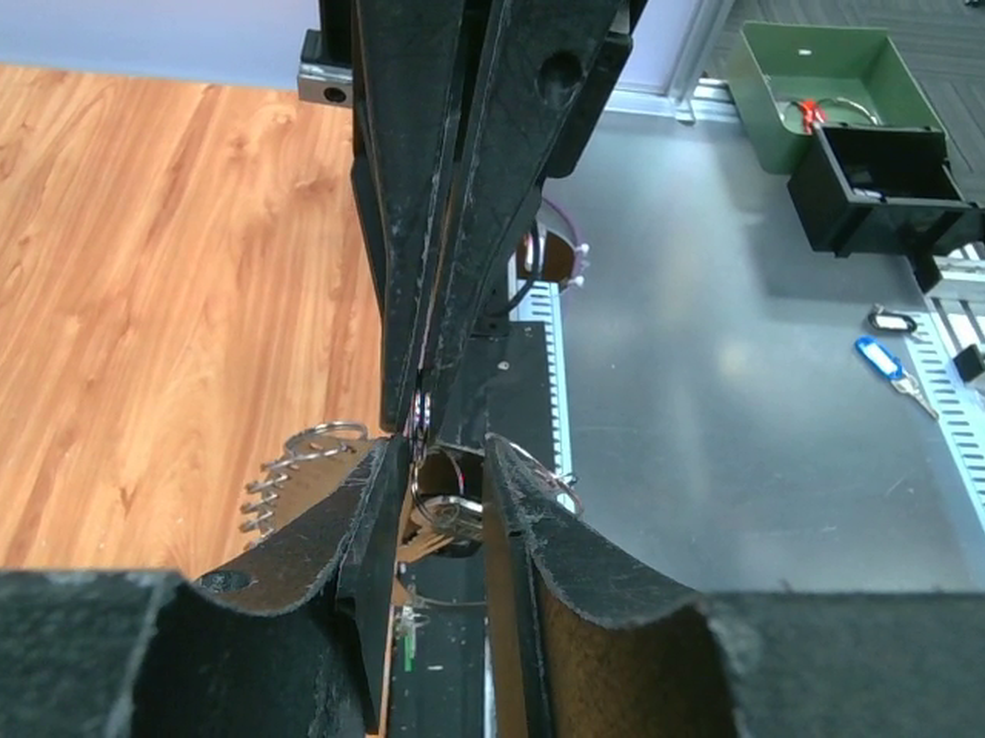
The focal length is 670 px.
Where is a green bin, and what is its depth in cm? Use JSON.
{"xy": [794, 62], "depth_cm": 83.1}
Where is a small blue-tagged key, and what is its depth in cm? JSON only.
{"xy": [881, 357], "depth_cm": 61.0}
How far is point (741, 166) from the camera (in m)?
0.754
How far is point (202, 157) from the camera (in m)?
0.692
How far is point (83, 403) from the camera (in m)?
0.527
